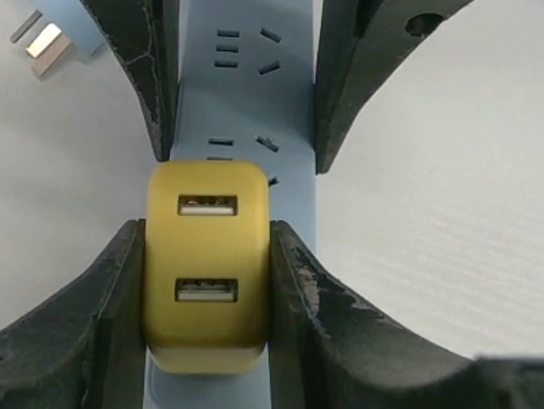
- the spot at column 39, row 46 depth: 256 mm
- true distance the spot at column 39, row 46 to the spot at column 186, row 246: 173 mm
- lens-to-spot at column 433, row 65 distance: 272 mm
